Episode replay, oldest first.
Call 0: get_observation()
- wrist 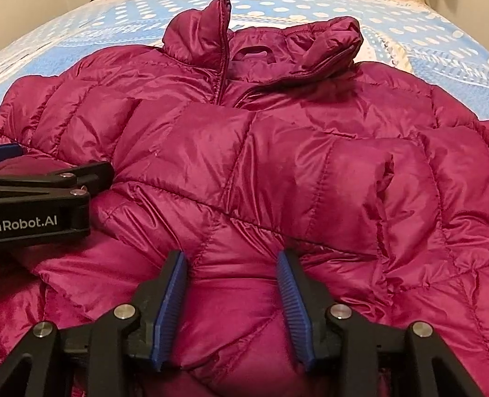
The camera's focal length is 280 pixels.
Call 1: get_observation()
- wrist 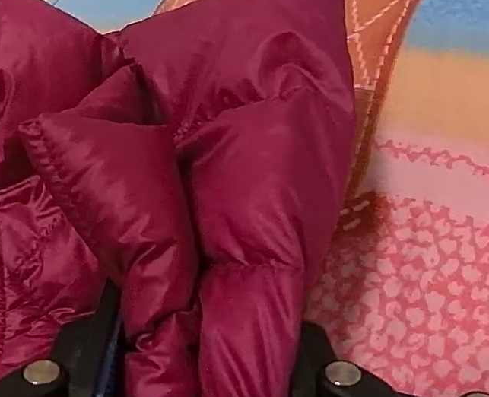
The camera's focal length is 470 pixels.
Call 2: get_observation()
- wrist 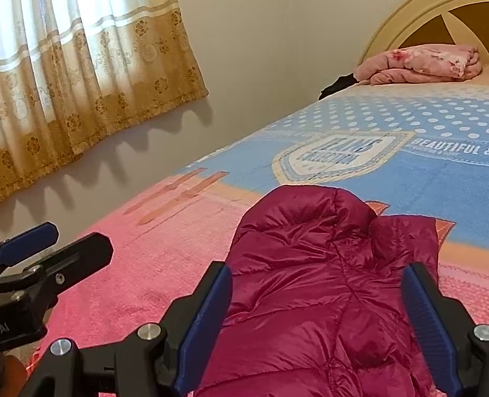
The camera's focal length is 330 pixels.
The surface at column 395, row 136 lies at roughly 73.0 cm from the camera.
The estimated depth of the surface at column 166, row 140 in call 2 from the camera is 177.0 cm.
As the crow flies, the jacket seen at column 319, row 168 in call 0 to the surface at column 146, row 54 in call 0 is 22.1 cm.
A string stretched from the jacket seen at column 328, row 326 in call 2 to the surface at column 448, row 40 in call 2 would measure 178.1 cm.
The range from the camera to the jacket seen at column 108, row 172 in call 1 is 9.9 cm.
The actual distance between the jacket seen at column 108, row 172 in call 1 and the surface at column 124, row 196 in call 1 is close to 0.7 cm.
